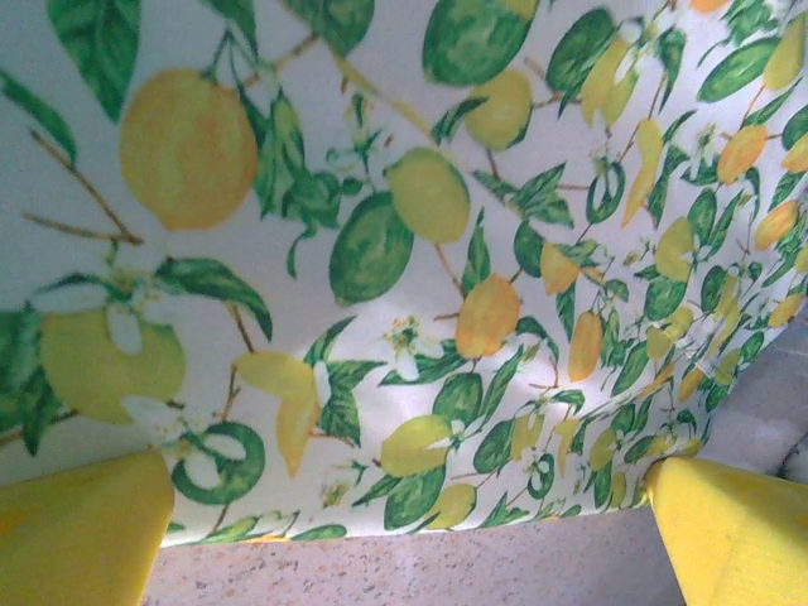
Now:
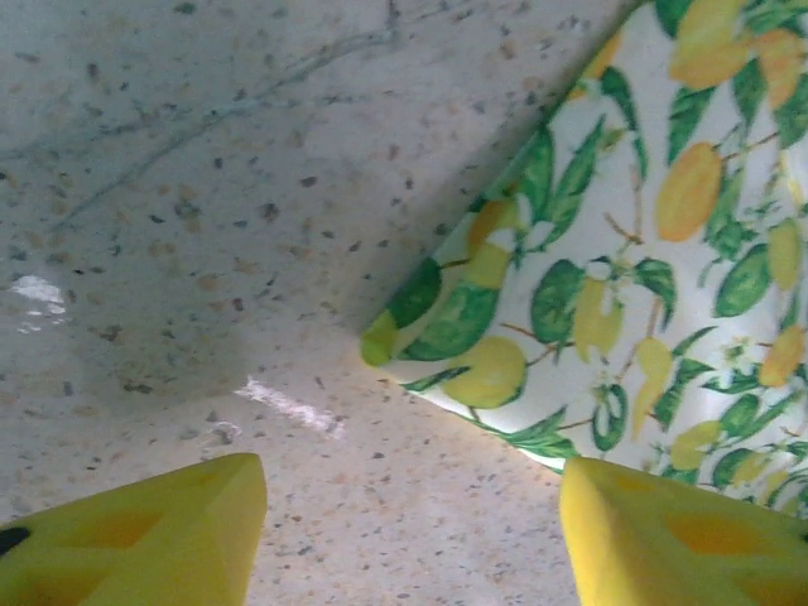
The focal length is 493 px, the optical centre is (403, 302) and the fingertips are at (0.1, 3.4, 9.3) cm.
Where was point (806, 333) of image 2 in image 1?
[515, 282]
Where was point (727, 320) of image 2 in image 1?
[368, 304]
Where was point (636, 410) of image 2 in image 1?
[285, 438]
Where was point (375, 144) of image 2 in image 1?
out of view
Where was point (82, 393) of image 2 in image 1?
out of view
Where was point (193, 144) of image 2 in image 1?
out of view
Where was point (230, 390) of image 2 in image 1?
out of view
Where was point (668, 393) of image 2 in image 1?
[330, 405]
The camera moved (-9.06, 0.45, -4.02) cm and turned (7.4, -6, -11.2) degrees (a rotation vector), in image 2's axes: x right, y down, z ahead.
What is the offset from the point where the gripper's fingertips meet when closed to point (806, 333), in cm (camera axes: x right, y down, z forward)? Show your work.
Same point in image 1: (515, 282)
Lens distortion: small
Without the rotation = (515, 282) rotated by (-7.4, 6, 11.2) degrees = (567, 374)
Parallax in x = 567 - 806 = -239 px
Pixels from centre = 567 - 403 = 164 px
Depth = (focal length * move right - pixels from centre * move ahead) / parallax = (493 * (-9.06) - 164 * (-4.02)) / (-239) = (-4466.58 - (-659.28)) / (-239) = -3807.3 / (-239) = 15.9 cm
Right of the camera: about 13.2 cm
Down from the camera: about 1.0 cm
From the fingertips = (right, down, depth) - fingertips = (13.2, 1.0, 15.9) - (0.1, 3.4, 9.3) = (13.1, -2.4, 6.6) cm
If I closed now, would that point be between the fingertips? no
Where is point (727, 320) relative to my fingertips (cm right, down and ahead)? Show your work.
Same point in image 1: (368, 304)
Lens distortion: small
Without the rotation = (368, 304) rotated by (-7.4, 6, 11.2) degrees = (413, 366)
Parallax in x = 413 - 727 = -314 px
Pixels from centre = 413 - 403 = 10 px
Depth = (focal length * move right - pixels from centre * move ahead) / parallax = (493 * (-9.06) - 10 * (-4.02)) / (-314) = (-4466.58 - (-40.2)) / (-314) = -4426.38 / (-314) = 14.1 cm
Right of the camera = (x - centre x) * depth / focal length = (727 - 403) * 14.1 / 493 = 9.3 cm
Down from the camera = (y - centre y) * depth / focal length = (320 - 302) * 14.1 / 493 = 0.5 cm
From the fingertips = (right, down, depth) - fingertips = (9.3, 0.5, 14.1) - (0.1, 3.4, 9.3) = (9.2, -2.9, 4.8) cm
If I closed now, would that point be between the fingertips? no
